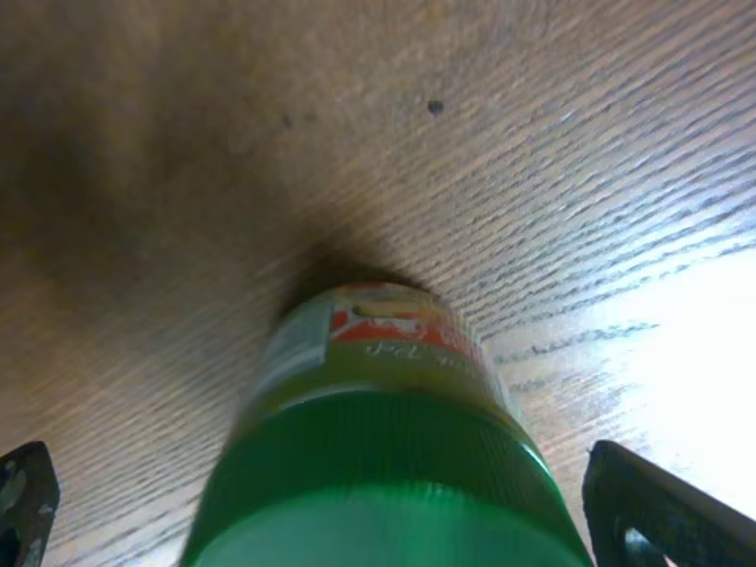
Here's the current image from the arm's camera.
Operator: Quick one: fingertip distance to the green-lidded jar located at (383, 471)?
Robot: ~1.2 inches
